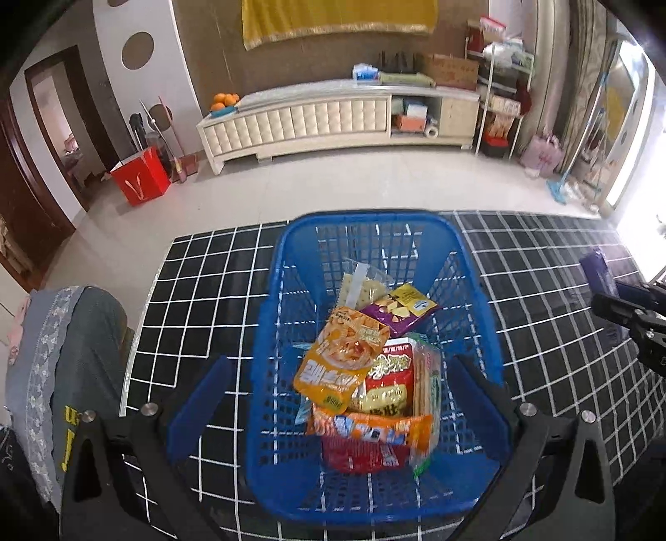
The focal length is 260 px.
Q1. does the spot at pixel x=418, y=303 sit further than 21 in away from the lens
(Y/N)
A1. N

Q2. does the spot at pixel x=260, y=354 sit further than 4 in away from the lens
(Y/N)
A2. Y

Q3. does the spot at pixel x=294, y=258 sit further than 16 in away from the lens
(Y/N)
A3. N

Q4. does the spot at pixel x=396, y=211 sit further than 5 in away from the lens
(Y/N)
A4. Y

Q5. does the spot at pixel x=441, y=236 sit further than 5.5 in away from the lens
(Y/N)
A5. Y

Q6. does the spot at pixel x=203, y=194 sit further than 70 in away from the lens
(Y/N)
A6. N

